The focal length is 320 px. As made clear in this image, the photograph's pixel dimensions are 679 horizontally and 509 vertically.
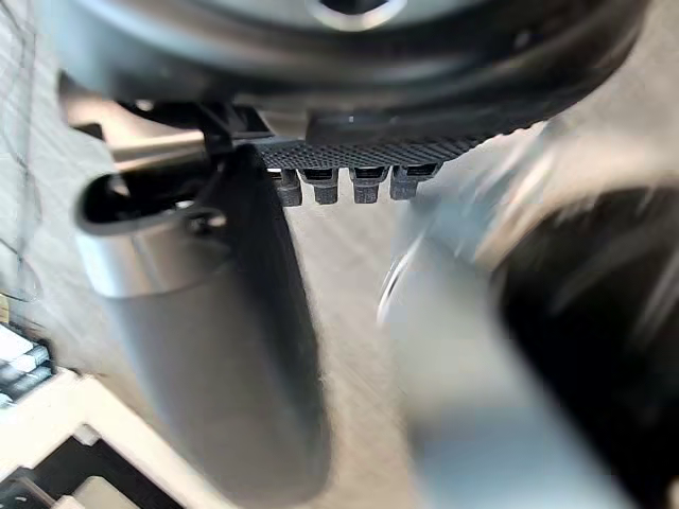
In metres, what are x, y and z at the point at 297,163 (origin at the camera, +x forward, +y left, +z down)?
(0.096, 0.014, -0.028)

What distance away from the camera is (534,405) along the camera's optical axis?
135 mm

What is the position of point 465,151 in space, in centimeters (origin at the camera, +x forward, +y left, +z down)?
(8.6, -3.2, -2.9)

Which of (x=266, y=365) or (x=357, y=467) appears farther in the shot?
(x=357, y=467)

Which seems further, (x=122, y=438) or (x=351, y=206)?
(x=122, y=438)

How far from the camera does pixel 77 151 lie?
29.08 inches

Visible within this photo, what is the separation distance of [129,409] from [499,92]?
1.389 m

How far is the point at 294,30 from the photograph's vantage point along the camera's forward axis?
39mm

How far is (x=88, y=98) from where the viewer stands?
1.83 inches

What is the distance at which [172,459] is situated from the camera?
1.084 m

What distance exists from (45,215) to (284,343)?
3.686 feet

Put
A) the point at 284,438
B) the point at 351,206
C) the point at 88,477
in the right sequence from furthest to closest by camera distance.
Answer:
the point at 88,477 > the point at 351,206 > the point at 284,438

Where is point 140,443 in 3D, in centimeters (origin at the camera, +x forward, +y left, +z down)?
(105.1, 67.7, 61.4)

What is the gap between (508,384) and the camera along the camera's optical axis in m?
0.147

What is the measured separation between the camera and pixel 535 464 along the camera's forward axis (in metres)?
0.116

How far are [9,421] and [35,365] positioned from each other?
0.729 feet

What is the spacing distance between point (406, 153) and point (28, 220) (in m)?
1.188

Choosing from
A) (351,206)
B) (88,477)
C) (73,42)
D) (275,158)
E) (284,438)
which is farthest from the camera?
(88,477)

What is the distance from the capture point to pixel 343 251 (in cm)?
67.5

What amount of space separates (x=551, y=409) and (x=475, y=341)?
49 mm

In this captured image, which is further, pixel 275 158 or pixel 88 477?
pixel 88 477

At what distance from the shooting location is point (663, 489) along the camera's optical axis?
0.119 meters

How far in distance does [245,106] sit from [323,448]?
7.2 centimetres
